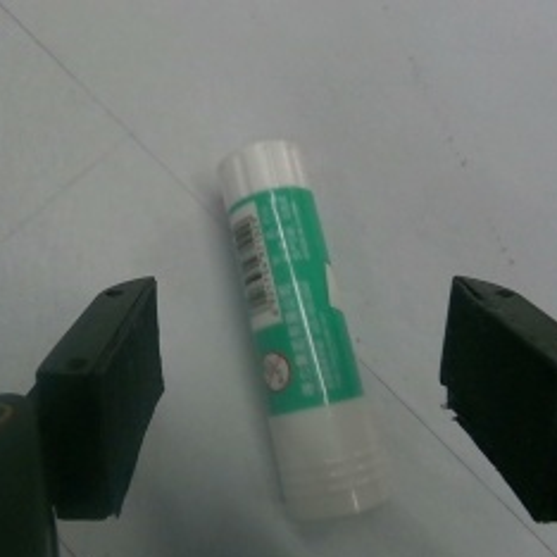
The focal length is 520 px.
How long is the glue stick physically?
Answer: 3.8in
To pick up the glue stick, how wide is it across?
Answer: 0.9in
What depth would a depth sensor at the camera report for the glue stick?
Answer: 5.1in
